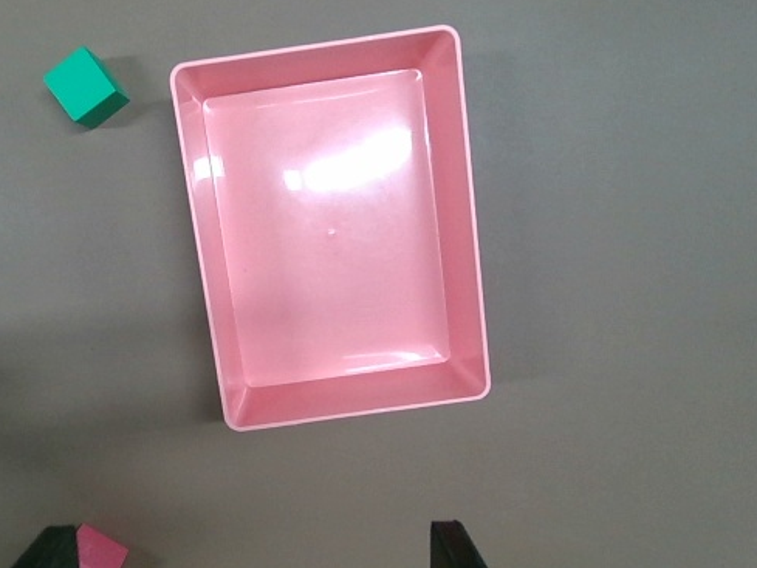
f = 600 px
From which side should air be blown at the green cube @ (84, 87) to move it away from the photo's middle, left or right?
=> Right
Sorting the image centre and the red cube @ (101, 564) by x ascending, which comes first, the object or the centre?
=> The object
